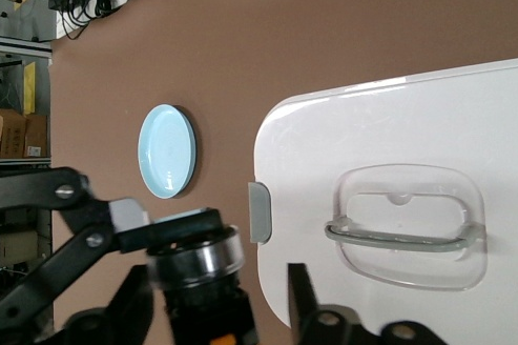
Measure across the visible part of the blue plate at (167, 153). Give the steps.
Physical size ≈ 18.2 cm
Opposite edges: (167, 105), (167, 198)
Size in the image = 198 - 105 = 93 px
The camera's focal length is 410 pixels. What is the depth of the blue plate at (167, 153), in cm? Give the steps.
Depth = focal length × physical size / size in the image = 410 × 18.2 / 93 = 80.2 cm
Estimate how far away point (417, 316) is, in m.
0.319
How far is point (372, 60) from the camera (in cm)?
51.8
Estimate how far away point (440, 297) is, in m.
0.306
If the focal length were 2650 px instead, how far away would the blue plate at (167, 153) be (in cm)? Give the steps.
Depth = focal length × physical size / size in the image = 2650 × 18.2 / 93 = 518.6 cm
